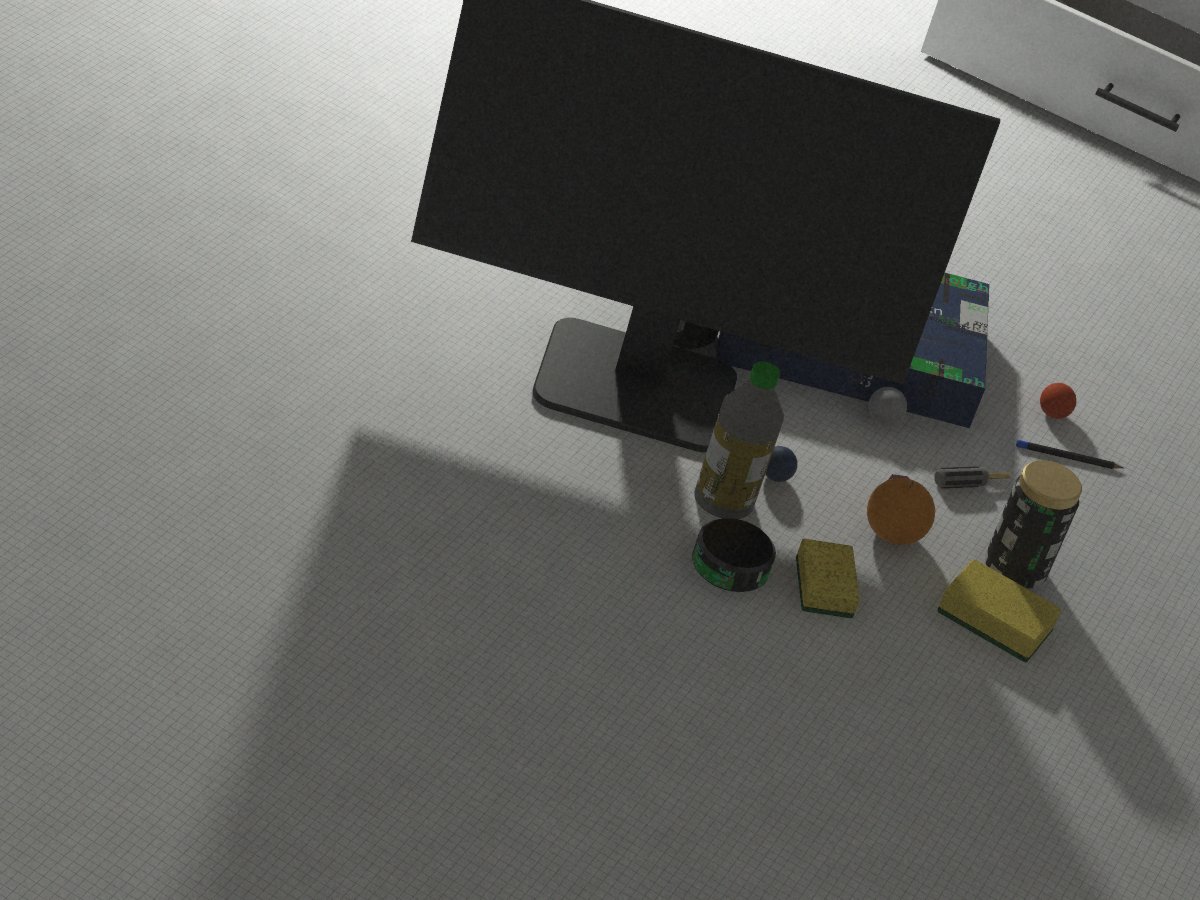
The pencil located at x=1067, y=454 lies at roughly 3.21 metres from the camera.
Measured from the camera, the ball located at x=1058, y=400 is 3.24 metres away.
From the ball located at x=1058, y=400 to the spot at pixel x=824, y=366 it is 0.29 metres.
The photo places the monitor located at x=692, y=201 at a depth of 2.97 metres.
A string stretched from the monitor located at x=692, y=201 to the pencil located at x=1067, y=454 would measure 0.57 metres.
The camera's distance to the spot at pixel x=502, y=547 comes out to 2.88 metres.
